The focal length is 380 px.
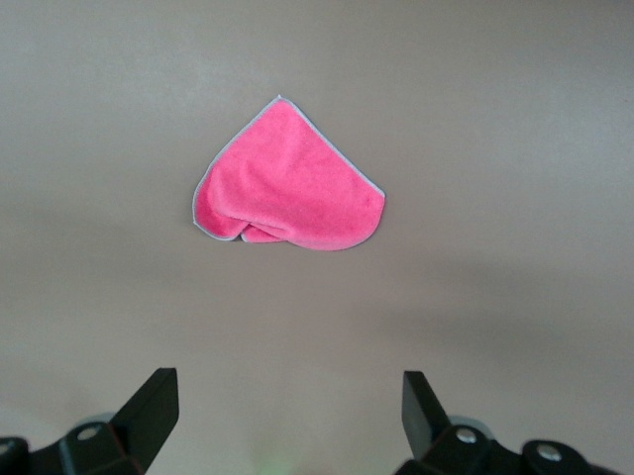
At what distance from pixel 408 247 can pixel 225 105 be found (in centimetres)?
32.0

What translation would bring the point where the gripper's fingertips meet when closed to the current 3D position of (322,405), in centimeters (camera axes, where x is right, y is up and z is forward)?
(1.5, -20.3, 44.0)

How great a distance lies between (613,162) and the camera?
1.631ft

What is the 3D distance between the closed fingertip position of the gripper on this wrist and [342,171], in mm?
393

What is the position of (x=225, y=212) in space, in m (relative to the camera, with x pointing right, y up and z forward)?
(-0.132, 0.038, 0.538)

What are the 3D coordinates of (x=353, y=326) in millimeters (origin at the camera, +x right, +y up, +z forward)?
(50, -130, 571)

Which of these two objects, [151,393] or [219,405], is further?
[219,405]

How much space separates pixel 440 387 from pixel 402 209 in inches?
11.07

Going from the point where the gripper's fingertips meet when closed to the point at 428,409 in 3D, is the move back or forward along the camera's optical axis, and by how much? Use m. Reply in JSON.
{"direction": "back", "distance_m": 0.045}

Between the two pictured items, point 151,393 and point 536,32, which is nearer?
point 151,393

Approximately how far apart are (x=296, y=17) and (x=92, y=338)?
1.875 feet

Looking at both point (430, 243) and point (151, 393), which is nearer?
point (151, 393)

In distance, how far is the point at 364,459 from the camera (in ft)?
2.034

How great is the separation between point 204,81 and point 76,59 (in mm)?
180

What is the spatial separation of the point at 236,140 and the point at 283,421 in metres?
0.443

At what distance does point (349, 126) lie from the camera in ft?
1.683

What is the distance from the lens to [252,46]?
502 millimetres

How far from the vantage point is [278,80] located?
509mm

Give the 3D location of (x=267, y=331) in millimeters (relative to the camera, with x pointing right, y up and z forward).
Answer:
(-79, -140, 584)

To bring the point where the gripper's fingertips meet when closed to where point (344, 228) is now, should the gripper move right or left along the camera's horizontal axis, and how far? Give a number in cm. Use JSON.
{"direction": "right", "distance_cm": 4.5}

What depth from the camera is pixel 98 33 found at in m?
0.511

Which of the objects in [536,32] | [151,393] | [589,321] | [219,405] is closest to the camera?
[151,393]

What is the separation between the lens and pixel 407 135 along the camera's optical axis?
1.671ft

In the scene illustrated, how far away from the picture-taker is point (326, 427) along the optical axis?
612 mm

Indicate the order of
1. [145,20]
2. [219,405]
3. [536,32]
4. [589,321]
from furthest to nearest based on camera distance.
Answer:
[219,405]
[589,321]
[145,20]
[536,32]

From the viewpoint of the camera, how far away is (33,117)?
1.773ft

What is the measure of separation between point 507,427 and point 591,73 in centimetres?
51.6
